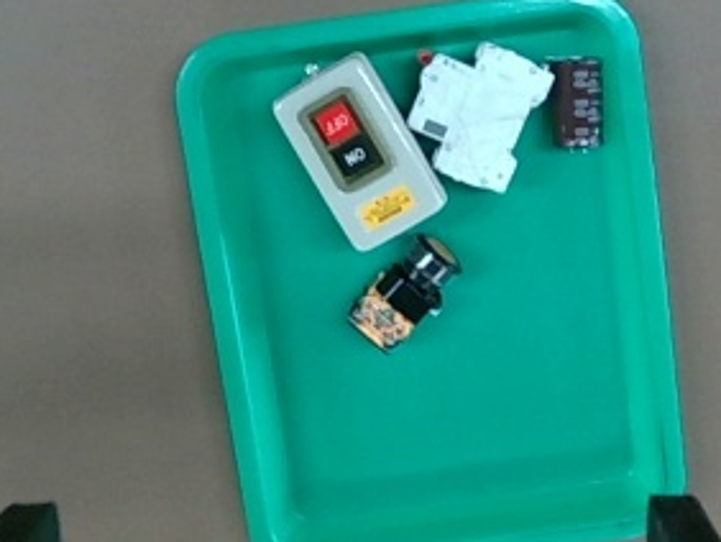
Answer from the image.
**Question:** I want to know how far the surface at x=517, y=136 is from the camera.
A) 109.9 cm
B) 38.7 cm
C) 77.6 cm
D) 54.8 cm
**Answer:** D

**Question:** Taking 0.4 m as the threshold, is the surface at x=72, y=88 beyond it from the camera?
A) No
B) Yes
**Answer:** B

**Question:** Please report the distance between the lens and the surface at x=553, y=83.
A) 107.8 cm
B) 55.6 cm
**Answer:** B

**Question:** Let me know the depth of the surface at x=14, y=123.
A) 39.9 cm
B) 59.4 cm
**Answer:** B

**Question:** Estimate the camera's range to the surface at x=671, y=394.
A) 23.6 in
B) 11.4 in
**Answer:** A

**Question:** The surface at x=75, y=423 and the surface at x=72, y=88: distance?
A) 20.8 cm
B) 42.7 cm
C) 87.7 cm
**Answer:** A

